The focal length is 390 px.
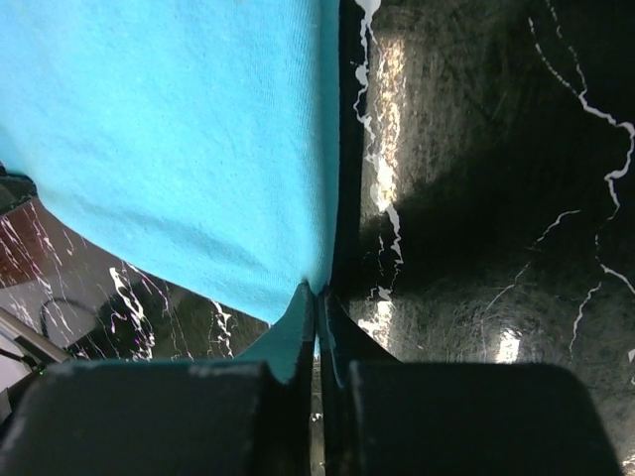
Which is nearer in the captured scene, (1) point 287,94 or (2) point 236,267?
(1) point 287,94

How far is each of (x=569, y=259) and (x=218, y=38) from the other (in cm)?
11.0

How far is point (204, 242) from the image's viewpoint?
15.9 centimetres

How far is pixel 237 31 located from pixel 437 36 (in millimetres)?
51

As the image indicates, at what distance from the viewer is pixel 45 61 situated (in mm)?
156

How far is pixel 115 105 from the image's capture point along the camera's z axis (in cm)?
14.7

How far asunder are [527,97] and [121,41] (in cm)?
12.5

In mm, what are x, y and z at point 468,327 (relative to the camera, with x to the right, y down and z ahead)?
(47, 27, 123)

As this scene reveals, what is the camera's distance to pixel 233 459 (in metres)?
0.03

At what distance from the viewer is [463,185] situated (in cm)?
10.2

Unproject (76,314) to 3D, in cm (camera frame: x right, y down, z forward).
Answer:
(-22.6, 6.7, 35.6)

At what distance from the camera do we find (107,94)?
0.15 meters

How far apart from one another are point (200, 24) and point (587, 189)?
10.8 centimetres

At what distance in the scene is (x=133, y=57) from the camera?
5.06 inches

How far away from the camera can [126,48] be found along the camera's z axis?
0.13 meters

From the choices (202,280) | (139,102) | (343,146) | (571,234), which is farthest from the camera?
(202,280)

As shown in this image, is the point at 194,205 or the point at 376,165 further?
the point at 194,205
